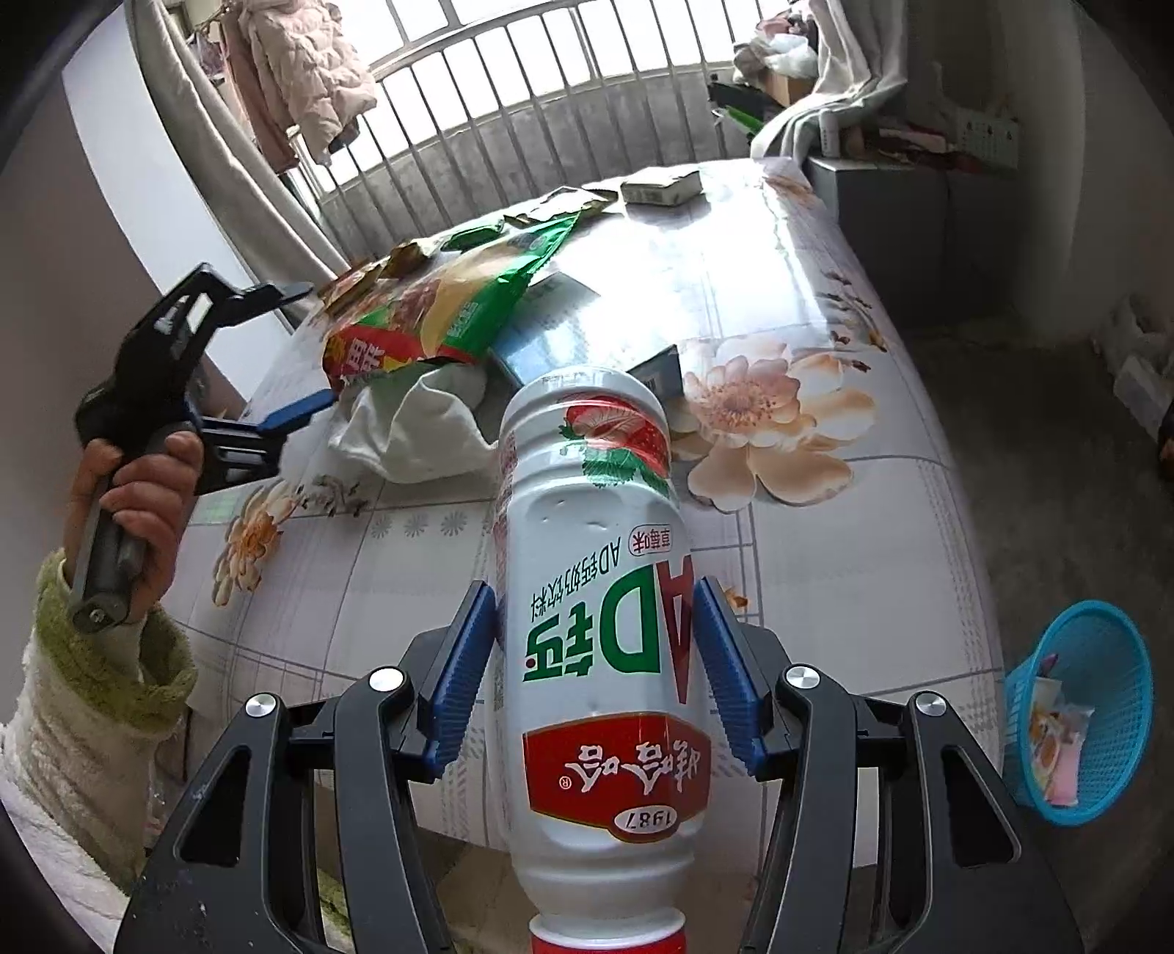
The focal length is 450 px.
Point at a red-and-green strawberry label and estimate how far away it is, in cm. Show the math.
Position in the image: (621, 438)
Edge pixels: (560, 433), (668, 451)
Size in pixels = sqrt((668 - 560)^2 + (451 - 433)^2) = 109 px
Physical size ≈ 3.3 cm
Depth = focal length * physical size / size in pixels = 450 * 3.3 / 109 = 13.6 cm
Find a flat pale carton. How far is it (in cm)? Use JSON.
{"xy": [661, 186], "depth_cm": 37.0}
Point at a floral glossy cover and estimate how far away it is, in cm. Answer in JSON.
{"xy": [808, 514], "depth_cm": 16.4}
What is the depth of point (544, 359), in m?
0.219
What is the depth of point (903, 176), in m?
0.550
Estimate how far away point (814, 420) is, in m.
0.189
